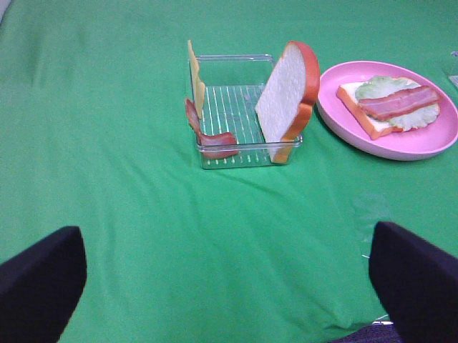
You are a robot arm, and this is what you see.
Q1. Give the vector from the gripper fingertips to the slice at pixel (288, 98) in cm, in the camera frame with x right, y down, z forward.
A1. (7.5, -10.2, 31.0)

